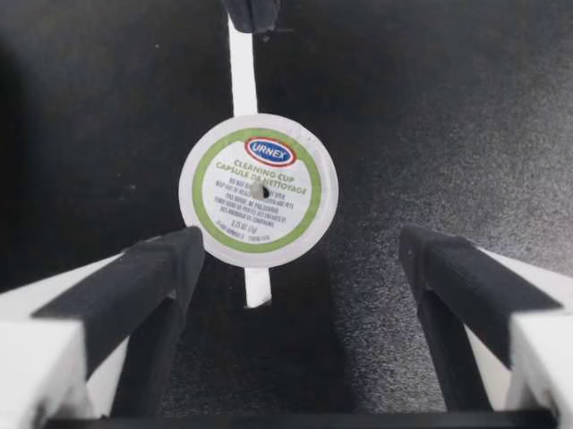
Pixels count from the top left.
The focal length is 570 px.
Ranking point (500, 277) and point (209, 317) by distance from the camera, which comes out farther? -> point (209, 317)
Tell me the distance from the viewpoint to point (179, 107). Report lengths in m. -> 0.222
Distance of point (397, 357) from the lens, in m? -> 0.206
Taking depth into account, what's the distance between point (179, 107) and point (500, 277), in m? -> 0.168
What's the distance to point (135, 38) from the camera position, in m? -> 0.227
